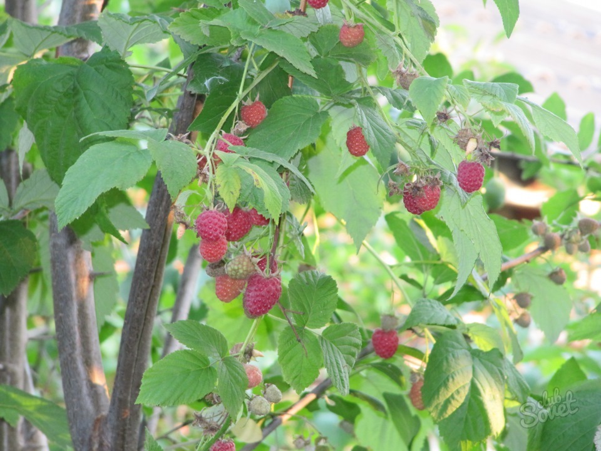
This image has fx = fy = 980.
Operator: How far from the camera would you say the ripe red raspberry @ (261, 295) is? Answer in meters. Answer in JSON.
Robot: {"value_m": 0.461}
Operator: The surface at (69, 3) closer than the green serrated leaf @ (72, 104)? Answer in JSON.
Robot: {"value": false}
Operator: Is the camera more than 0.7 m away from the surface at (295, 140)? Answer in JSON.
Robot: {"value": false}
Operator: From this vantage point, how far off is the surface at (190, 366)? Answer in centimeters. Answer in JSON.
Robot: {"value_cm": 46.2}
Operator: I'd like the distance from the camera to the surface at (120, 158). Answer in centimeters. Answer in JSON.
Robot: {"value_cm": 42.0}
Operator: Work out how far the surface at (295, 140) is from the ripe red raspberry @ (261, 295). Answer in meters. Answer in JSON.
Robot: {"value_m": 0.076}
